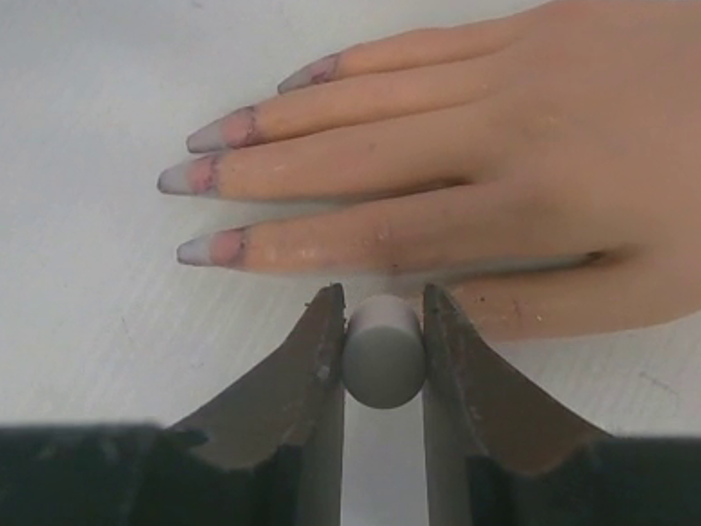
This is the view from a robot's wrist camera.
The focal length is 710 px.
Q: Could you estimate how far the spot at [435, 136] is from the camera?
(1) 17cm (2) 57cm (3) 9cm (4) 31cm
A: (1)
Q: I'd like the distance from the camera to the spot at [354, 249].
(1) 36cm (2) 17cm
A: (2)
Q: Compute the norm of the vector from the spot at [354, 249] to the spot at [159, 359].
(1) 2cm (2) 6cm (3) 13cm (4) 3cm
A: (2)
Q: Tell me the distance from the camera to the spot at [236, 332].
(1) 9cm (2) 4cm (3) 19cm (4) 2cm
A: (3)
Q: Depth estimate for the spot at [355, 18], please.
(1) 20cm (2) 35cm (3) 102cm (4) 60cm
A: (1)
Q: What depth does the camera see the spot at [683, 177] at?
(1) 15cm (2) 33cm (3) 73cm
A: (1)
